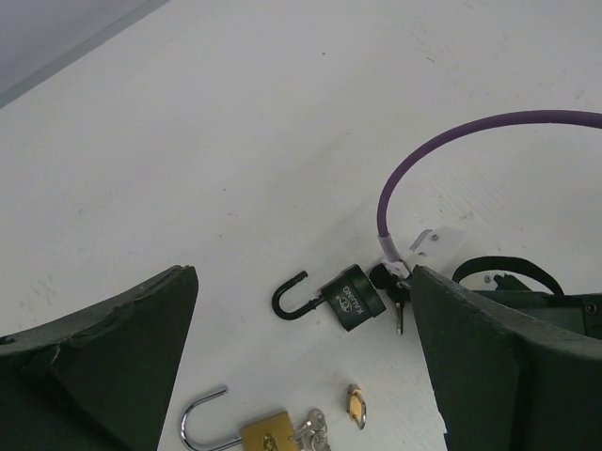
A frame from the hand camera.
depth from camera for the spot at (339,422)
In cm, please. 37.6 centimetres
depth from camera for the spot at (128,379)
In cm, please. 9.4 centimetres
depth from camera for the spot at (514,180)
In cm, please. 43.4 centimetres
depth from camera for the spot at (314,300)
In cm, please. 38.5 centimetres
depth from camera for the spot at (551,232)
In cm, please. 42.0 centimetres
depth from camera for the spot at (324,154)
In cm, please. 44.1 centimetres
